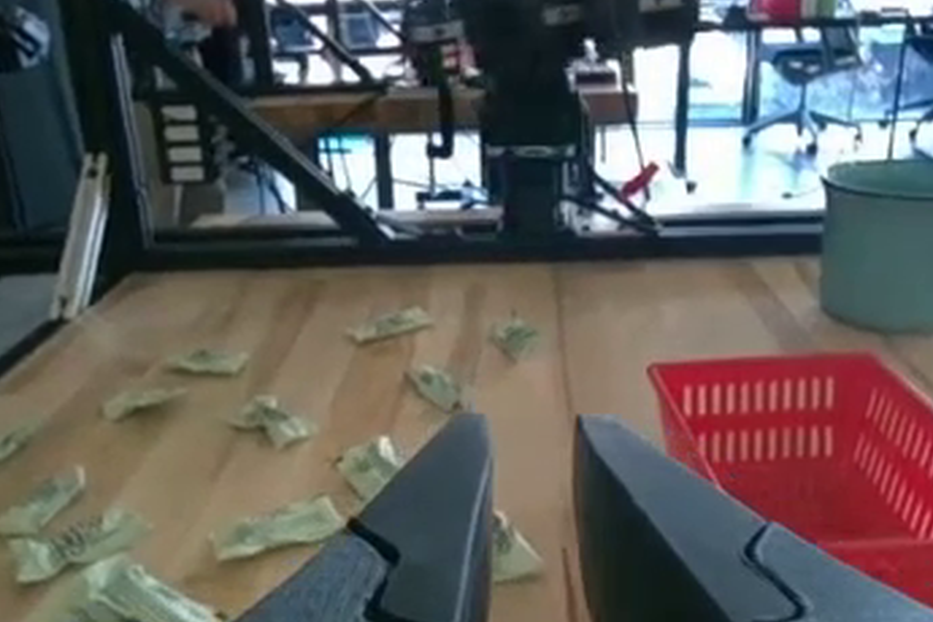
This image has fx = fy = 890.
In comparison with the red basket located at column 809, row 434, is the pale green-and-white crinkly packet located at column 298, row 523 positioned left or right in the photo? left
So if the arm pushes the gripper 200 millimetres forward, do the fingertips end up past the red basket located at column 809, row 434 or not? no
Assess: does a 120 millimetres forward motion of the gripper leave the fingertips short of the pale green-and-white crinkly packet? yes
